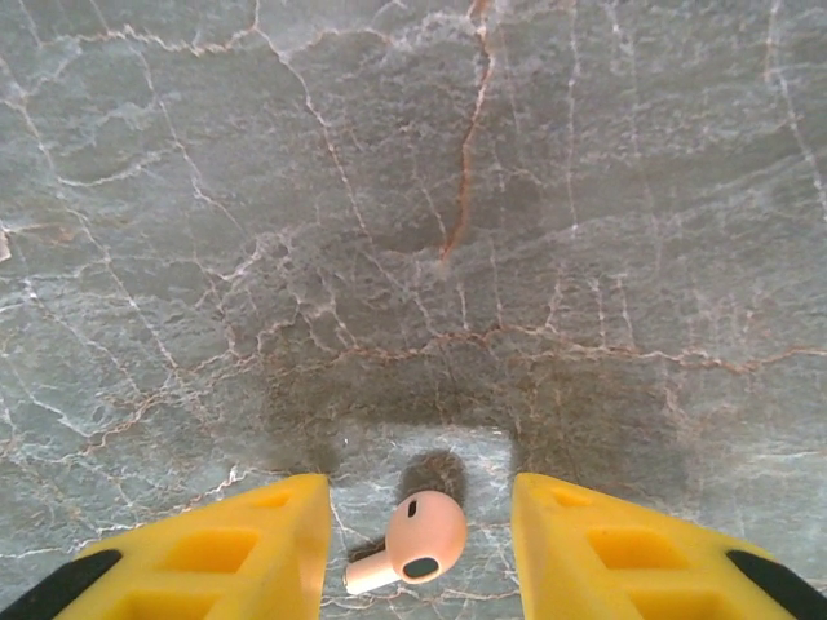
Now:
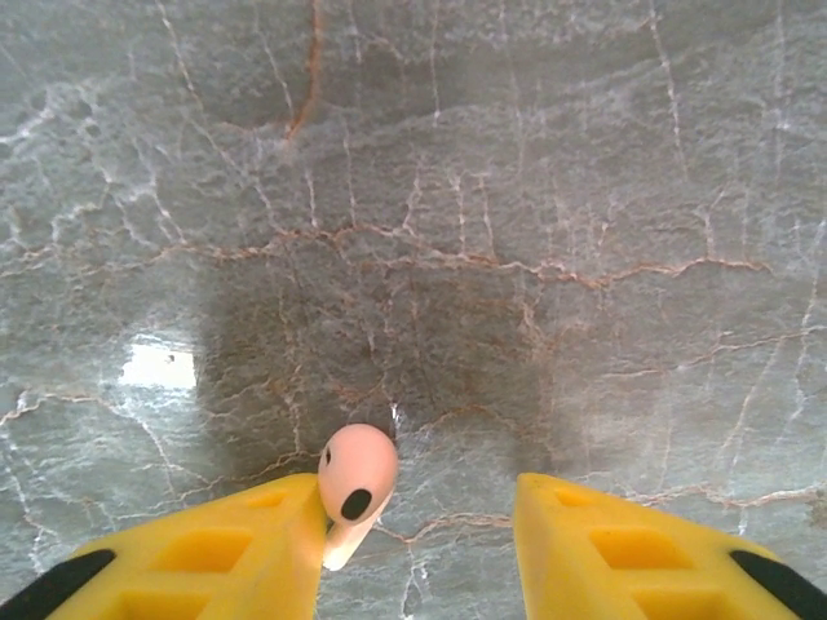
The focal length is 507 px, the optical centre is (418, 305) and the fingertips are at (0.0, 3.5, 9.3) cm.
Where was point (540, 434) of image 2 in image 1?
[689, 512]
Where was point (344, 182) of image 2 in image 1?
[491, 291]
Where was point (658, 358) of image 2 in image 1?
[820, 439]
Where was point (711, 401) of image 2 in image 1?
out of view
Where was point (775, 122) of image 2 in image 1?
out of view
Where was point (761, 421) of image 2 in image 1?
out of view
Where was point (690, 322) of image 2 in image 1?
out of view
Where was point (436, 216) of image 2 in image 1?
[576, 314]
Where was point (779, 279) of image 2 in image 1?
out of view
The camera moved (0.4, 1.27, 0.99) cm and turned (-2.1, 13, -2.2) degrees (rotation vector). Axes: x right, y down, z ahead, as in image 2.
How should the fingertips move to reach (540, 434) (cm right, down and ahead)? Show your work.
In image 1: (689, 512)
Lens distortion: small
Without the rotation = (689, 512) rotated by (2.1, -13, 2.2) degrees = (546, 481)
Parallax in y = 481 − 434 = 47 px
Pixels from centre = 481 − 305 = 176 px
Depth = (focal length × move down − pixels from centre × move ahead) ÷ parallax = (507 × 1.27 − 176 × 0.99) ÷ 47 = (643.89 − 174.24) ÷ 47 = 469.65 ÷ 47 = 10.0 cm
Right of the camera = (x − centre x) × depth ÷ focal length = (540 − 418) × 10.0 ÷ 507 = 2.4 cm
Down from the camera = (y − centre y) × depth ÷ focal length = (434 − 305) × 10.0 ÷ 507 = 2.5 cm
Offset = (right, down, depth) − fingertips = (2.4, 2.5, 10.0) − (0.0, 3.5, 9.3) = (2.4, -1.0, 0.7) cm
Would closing now pinch that exact spot? maybe
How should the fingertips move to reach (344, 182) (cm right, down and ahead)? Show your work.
In image 1: (491, 291)
Lens distortion: small
Without the rotation = (491, 291) rotated by (2.1, -13, 2.2) degrees = (376, 273)
Parallax in y = 273 − 182 = 91 px
Pixels from centre = 273 − 305 = -32 px
Depth = (focal length × move down − pixels from centre × move ahead) ÷ parallax = (507 × 1.27 − (-32) × 0.99) ÷ 91 = (643.89 − (-31.68)) ÷ 91 = 675.57 ÷ 91 = 7.4 cm
Right of the camera = (x − centre x) × depth ÷ focal length = (344 − 418) × 7.4 ÷ 507 = -1.1 cm
Down from the camera = (y − centre y) × depth ÷ focal length = (182 − 305) × 7.4 ÷ 507 = -1.8 cm
Offset = (right, down, depth) − fingertips = (-1.1, -1.8, 7.4) − (0.0, 3.5, 9.3) = (-1.1, -5.3, -1.9) cm
Would closing now pinch that exact spot? no
